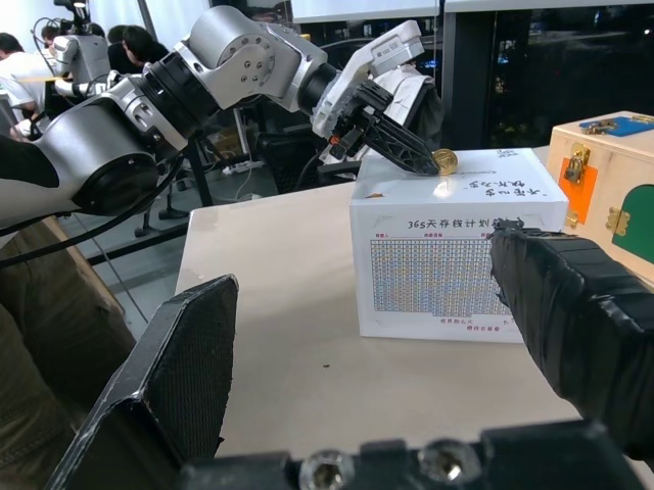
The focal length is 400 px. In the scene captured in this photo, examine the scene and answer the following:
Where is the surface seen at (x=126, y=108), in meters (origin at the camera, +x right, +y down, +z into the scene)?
(-0.150, -0.104, 0.306)

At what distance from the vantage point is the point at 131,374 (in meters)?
0.062

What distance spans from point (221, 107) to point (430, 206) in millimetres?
193

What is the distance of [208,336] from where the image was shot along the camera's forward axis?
8.2 cm

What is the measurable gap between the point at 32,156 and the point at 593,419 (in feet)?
1.089

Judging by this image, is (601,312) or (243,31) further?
(243,31)

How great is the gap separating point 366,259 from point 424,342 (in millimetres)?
108

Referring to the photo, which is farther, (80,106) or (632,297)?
(80,106)

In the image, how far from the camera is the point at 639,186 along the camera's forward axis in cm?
39.7

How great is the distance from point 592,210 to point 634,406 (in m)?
0.468

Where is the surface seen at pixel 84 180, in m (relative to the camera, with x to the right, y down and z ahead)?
(-0.170, -0.046, 0.286)

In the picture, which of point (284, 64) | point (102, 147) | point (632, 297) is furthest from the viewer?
point (284, 64)

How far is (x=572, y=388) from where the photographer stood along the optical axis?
2.82 inches

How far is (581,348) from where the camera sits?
0.067 meters

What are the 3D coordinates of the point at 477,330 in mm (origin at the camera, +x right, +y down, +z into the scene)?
(138, 77, 358)

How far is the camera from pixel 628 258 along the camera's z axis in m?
0.414

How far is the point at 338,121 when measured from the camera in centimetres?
34.9

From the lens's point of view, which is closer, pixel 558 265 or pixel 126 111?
pixel 558 265

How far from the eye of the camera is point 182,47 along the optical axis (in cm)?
31.0

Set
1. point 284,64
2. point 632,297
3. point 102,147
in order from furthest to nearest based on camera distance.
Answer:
point 284,64
point 102,147
point 632,297

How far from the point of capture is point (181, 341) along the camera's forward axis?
2.74 inches

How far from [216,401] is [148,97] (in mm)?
296

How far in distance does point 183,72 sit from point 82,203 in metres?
0.126
